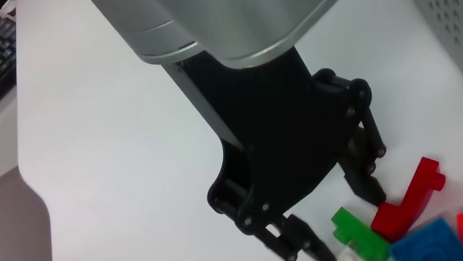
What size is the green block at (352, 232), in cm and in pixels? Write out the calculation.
True size: about 3.4 cm
Edges: (333, 217), (388, 259)
Size in the image = sqrt((388 - 333)^2 + (259 - 217)^2) = 69 px
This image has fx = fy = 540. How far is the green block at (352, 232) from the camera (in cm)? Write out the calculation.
Distance = focal length * true size / size in the image = 540 * 3.4 / 69 = 26.6 cm
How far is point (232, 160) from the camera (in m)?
0.225
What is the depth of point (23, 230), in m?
0.797
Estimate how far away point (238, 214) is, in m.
0.224
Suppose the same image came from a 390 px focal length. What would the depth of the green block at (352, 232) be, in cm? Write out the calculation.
Distance = focal length * true size / size in the image = 390 * 3.4 / 69 = 19.2 cm
